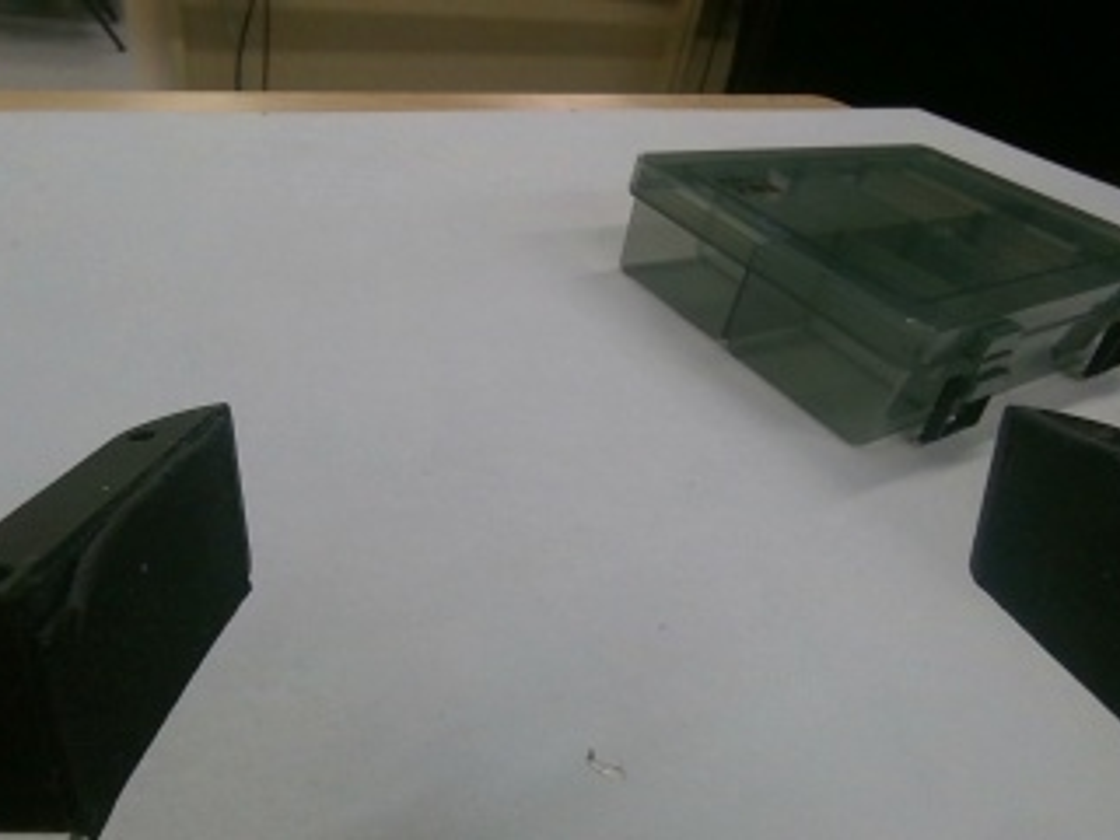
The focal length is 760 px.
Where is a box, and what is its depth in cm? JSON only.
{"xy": [901, 285], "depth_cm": 23.7}
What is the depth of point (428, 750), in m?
0.14
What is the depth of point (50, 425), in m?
0.19
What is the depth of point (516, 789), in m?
0.14
